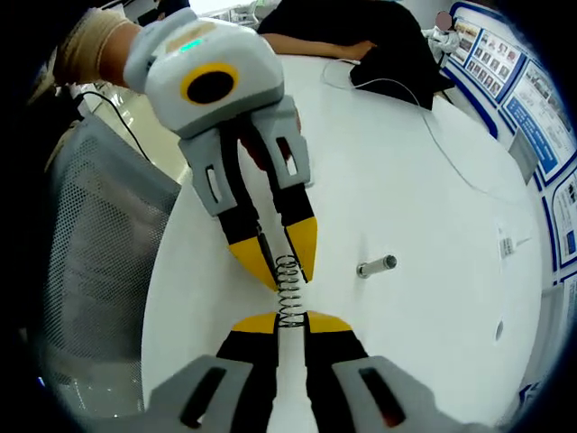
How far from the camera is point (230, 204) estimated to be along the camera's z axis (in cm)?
11.8

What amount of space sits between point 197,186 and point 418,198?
0.881 ft

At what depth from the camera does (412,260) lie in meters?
0.195

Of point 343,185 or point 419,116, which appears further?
point 419,116

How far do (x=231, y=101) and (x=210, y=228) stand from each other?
5.73 inches

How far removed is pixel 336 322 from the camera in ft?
0.293

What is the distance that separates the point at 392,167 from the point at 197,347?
13.30 inches

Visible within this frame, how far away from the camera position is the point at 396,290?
182mm

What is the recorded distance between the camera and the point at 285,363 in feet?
0.498

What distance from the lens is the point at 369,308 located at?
0.175 meters

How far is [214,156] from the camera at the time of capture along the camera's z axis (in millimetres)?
114

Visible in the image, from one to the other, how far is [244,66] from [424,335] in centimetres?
29.5

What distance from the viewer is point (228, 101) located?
8.6 centimetres

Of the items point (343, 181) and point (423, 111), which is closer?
point (343, 181)

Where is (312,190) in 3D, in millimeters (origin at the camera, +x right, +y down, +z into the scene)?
(23, -37, 220)

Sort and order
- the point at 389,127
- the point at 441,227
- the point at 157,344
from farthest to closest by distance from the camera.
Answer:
the point at 389,127, the point at 441,227, the point at 157,344

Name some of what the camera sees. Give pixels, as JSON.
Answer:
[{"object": "spring", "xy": [288, 289]}]

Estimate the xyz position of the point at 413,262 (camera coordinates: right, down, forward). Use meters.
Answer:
(0.147, 0.049, 0.194)
